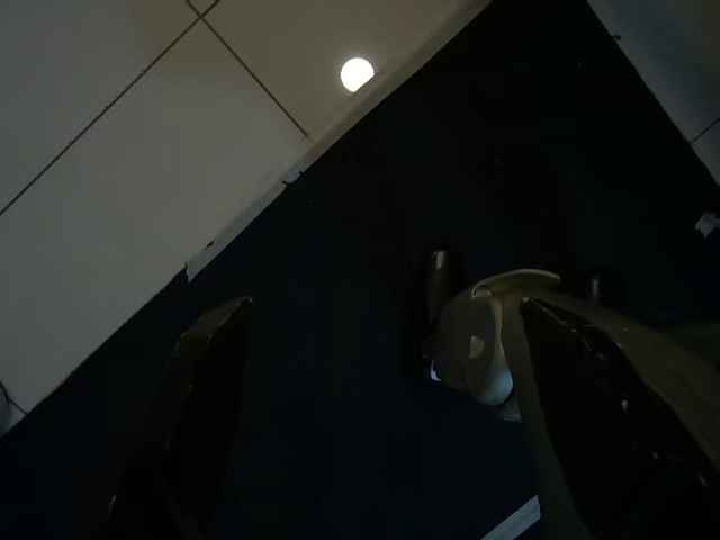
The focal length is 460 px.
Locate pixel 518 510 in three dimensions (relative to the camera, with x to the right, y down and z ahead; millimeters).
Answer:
(225, 354, 670)

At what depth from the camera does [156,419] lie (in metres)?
0.069

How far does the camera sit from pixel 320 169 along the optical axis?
62.8 centimetres

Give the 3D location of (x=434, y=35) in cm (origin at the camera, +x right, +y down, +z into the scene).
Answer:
(9.4, -31.3, 61.4)

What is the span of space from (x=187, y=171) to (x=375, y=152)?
0.259 meters

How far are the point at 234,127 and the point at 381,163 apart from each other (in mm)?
207

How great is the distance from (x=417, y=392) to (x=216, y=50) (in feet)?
1.769

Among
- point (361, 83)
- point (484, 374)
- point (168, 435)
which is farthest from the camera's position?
point (361, 83)

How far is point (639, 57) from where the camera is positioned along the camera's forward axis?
62.5 cm

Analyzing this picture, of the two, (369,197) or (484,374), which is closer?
(484,374)

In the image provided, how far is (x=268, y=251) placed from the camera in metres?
0.633

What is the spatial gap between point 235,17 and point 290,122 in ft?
0.509

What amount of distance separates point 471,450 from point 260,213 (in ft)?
1.461

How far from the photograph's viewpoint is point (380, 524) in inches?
25.60

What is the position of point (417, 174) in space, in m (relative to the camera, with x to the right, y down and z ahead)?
(0.072, -0.127, 0.621)

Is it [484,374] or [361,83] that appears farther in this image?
[361,83]

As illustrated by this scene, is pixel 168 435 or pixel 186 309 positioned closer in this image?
pixel 168 435

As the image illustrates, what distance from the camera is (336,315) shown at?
0.630m

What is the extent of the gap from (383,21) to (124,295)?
0.517m

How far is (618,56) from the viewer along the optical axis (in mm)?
619

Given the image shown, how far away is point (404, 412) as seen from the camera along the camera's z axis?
0.638 metres

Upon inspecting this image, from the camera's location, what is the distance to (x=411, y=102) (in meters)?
0.615

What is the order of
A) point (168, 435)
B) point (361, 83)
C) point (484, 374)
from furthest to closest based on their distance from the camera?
1. point (361, 83)
2. point (484, 374)
3. point (168, 435)
